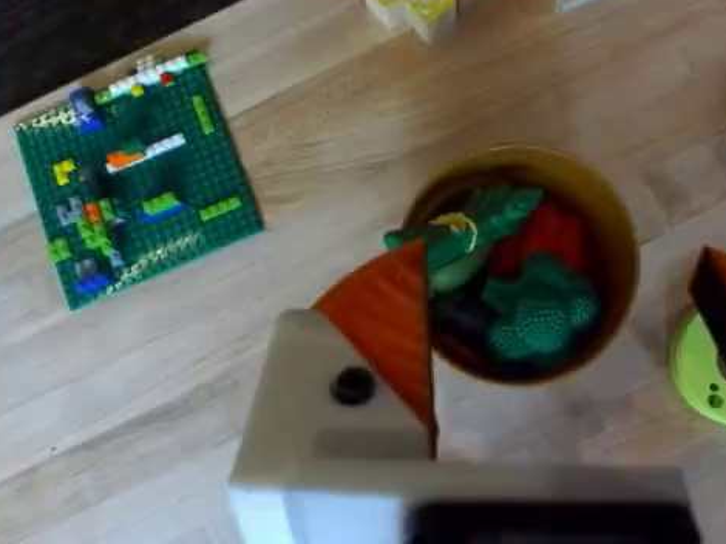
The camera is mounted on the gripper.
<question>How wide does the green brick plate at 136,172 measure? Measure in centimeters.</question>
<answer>Roughly 16.8 centimeters.</answer>
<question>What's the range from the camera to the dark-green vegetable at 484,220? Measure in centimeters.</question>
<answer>Around 36.6 centimeters.</answer>
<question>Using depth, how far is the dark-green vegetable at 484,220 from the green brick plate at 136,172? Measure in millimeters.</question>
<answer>Roughly 295 millimeters in a straight line.</answer>
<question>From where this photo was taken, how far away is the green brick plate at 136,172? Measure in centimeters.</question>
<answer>Maybe 46.1 centimeters.</answer>
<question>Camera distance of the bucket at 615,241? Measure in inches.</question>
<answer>14.0 inches.</answer>
